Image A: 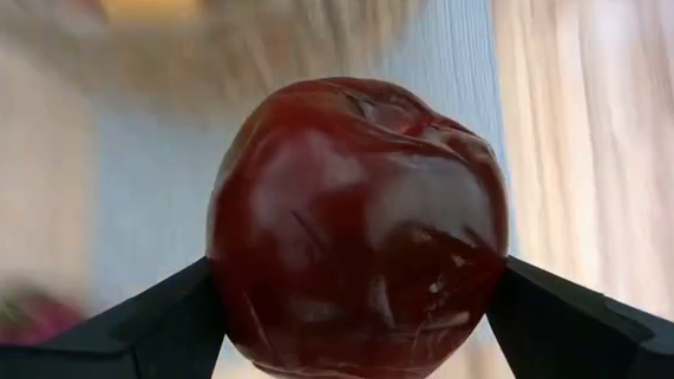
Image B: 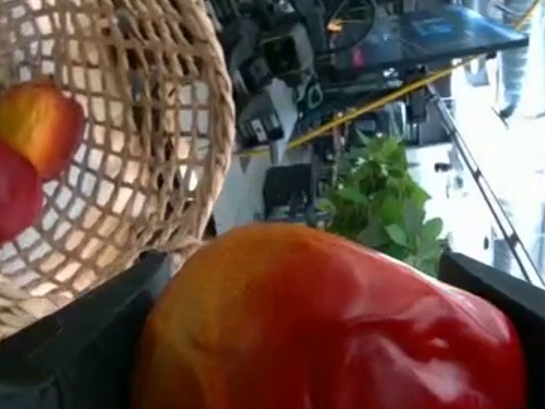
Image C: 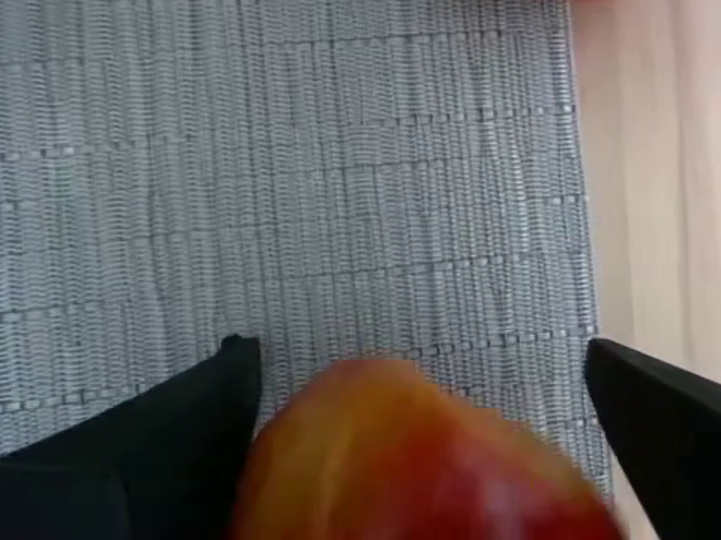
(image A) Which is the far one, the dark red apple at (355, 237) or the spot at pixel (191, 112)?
spot at pixel (191, 112)
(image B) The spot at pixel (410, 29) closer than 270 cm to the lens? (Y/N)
Y
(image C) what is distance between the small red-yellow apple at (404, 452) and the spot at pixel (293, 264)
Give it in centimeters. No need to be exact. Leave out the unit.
5
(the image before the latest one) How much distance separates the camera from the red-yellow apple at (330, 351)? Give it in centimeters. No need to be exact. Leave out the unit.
7
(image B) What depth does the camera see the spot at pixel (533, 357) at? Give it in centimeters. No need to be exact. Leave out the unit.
8
